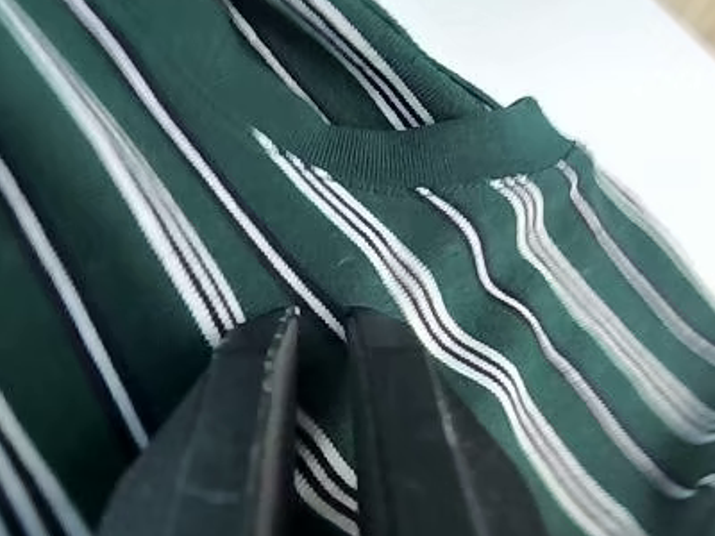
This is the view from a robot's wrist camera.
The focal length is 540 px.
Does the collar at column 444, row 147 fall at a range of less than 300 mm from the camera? Yes.
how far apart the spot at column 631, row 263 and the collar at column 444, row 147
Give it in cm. 6.3 cm.
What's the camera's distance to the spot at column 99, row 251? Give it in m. 0.085 m.
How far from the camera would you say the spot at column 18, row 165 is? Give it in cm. 8.5 cm.
